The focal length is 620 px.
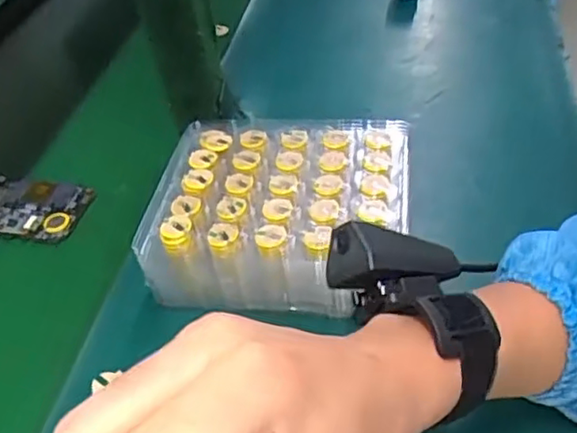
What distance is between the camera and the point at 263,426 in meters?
0.187

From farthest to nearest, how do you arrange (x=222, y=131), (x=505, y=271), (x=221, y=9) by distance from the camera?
(x=221, y=9) → (x=222, y=131) → (x=505, y=271)

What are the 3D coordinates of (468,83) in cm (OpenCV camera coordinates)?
(18.1, -13.3, 61.1)

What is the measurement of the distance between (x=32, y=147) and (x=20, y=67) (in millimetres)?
152

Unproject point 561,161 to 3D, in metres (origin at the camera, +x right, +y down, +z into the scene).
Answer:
(0.246, -0.049, 0.541)

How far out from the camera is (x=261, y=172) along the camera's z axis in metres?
0.441

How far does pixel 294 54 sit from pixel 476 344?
0.481 meters

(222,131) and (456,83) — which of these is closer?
(222,131)

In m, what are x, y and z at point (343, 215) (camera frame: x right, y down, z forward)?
(0.036, 0.000, 0.401)

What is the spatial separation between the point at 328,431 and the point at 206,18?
369 mm

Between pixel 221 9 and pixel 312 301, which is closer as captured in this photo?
pixel 312 301

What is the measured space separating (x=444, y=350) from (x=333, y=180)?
0.630 ft

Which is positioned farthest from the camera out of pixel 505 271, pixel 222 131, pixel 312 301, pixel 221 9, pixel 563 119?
pixel 221 9

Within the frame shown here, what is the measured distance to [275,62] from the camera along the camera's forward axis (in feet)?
2.166

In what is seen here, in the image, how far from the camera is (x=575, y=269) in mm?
297

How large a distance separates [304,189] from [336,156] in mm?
40

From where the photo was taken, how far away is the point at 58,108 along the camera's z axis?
1.059 meters

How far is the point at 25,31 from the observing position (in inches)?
37.07

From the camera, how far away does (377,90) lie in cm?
62.9

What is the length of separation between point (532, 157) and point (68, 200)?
408mm

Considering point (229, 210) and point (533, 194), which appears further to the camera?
point (533, 194)

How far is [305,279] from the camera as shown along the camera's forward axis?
389 millimetres

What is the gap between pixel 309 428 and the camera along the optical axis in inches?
7.84
